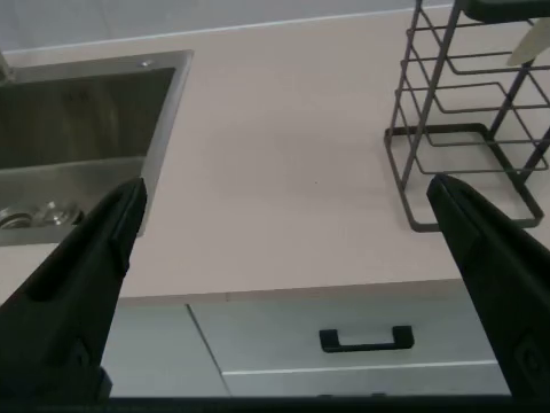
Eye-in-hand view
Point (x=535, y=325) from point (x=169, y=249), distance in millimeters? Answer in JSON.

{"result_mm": 319}

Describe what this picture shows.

A kitchen counter with a metal sink on the left, a dark wire rack on the right and pale drawers below, seen between the two black fingers of a gripper.

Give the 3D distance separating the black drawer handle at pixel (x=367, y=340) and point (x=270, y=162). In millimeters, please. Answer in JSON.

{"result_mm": 230}

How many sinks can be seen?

There is one sink.

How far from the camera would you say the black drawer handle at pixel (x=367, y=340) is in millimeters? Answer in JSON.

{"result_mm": 425}

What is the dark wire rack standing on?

The dark wire rack is standing on the light-coloured countertop.

